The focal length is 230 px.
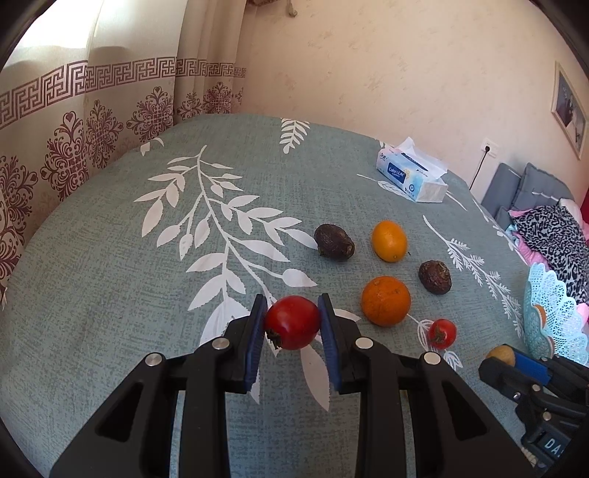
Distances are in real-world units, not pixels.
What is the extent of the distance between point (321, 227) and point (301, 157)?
0.698 feet

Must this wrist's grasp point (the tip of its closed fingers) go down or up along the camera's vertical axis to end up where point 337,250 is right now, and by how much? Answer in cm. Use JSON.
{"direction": "up", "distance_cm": 2.9}

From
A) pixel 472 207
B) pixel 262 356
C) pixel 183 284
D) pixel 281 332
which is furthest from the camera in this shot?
pixel 472 207

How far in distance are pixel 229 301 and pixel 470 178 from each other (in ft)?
5.400

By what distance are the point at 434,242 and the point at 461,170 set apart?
1308 millimetres

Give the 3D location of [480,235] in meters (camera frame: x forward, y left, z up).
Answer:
(0.316, -0.353, 0.013)

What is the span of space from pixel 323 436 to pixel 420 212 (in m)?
0.326

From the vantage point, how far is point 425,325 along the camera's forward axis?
168 millimetres

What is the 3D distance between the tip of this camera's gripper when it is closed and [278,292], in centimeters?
4.3

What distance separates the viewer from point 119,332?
0.112 metres

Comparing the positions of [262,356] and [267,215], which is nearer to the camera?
[262,356]

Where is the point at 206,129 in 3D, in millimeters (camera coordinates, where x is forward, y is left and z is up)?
(395, 174, 231)

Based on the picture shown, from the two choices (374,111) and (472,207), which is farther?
(374,111)

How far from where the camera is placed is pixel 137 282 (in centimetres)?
14.5

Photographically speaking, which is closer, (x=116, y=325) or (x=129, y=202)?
(x=116, y=325)

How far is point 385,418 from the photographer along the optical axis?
0.146 ft

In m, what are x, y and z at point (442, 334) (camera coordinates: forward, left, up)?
(0.142, -0.120, -0.073)

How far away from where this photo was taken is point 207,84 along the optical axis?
1.885ft

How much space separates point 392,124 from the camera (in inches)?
38.94

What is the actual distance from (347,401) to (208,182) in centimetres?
26.7

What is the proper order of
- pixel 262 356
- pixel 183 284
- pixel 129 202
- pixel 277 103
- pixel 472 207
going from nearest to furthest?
pixel 262 356
pixel 183 284
pixel 129 202
pixel 472 207
pixel 277 103

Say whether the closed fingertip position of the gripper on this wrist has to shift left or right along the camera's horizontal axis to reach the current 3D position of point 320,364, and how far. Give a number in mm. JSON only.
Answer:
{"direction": "right", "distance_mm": 19}

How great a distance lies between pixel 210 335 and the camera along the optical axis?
0.438 feet

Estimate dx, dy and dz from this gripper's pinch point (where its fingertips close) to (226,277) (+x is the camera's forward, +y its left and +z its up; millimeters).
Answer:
(41, 51, 8)

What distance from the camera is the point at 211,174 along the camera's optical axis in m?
0.277

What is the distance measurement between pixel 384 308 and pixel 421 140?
1259 millimetres

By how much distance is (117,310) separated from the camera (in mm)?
122
